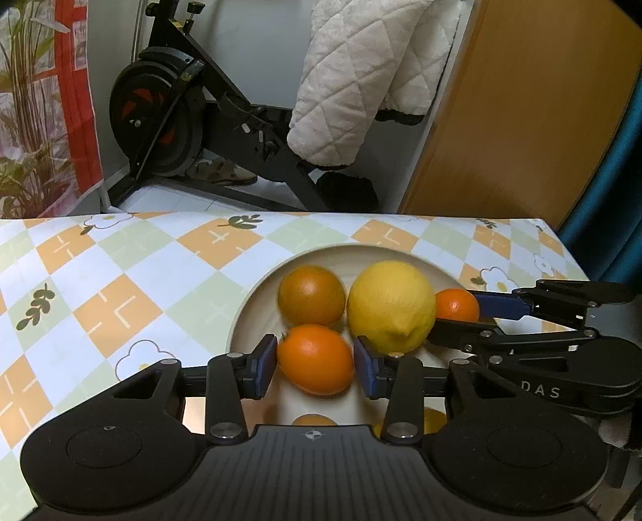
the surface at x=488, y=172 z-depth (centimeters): 43
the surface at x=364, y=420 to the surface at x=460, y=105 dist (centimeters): 45
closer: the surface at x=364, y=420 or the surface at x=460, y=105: surface at x=364, y=420
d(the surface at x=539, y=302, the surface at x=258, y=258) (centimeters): 22
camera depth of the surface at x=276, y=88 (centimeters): 96
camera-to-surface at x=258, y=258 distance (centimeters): 24
